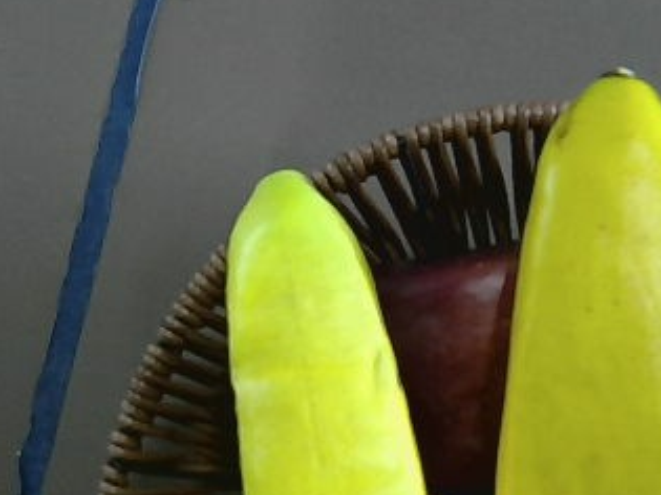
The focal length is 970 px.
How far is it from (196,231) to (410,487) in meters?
0.138

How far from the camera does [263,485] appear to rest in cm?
18.6

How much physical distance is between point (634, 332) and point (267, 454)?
73 mm

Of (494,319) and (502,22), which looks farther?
(502,22)

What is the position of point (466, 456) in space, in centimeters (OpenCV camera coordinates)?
(3.0, 4.7, 21.9)

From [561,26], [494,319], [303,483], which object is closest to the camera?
[303,483]

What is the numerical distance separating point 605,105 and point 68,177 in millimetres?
175

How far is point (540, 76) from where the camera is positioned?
0.953 ft

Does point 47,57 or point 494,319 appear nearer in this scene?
point 494,319

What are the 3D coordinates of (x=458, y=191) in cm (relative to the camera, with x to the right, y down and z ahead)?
(3.4, -1.5, 25.9)

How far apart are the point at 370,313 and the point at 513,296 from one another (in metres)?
0.038

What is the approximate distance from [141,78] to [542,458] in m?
0.186

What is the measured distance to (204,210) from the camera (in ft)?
0.984

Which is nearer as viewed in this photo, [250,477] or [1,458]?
[250,477]

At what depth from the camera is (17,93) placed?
0.313 m

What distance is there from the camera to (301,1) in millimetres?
303

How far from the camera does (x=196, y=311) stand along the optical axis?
25.2 centimetres

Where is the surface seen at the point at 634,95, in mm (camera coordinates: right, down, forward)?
(64, -32, 207)

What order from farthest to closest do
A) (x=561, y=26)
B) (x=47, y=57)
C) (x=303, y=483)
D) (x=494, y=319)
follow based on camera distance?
(x=47, y=57) > (x=561, y=26) > (x=494, y=319) > (x=303, y=483)

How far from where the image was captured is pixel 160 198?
30.2 cm

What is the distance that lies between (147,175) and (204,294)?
0.067m

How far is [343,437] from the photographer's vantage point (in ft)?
0.602

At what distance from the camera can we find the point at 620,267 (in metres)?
0.188
